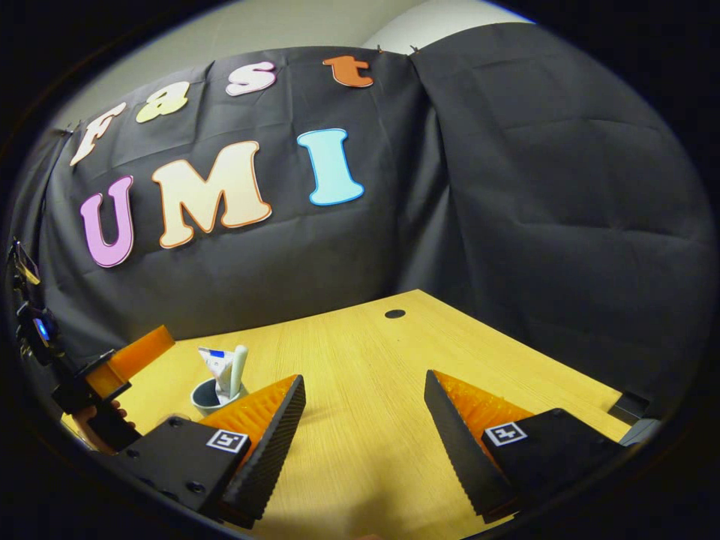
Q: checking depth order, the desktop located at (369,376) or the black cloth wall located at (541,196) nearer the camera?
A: the desktop
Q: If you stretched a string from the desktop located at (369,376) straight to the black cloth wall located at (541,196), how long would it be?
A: 0.629 m
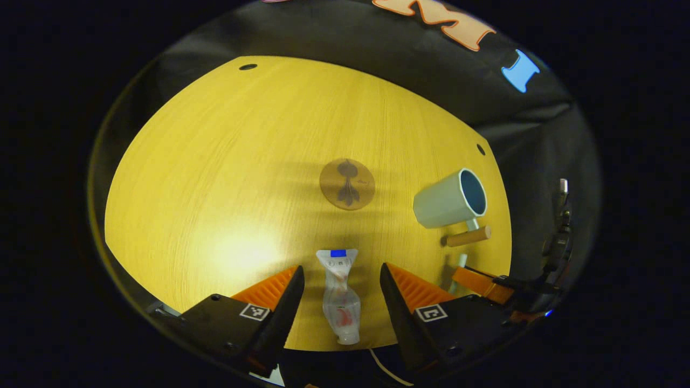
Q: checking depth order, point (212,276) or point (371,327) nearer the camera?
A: point (212,276)
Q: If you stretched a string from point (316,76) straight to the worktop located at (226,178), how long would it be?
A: 0.342 m
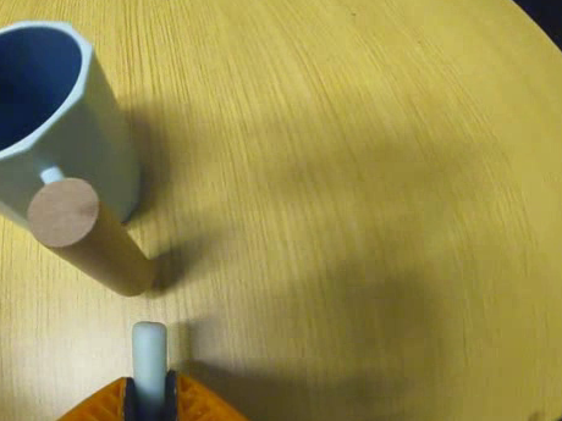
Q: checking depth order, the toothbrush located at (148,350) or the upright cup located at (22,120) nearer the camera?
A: the toothbrush
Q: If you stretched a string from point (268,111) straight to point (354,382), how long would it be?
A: 0.173 m
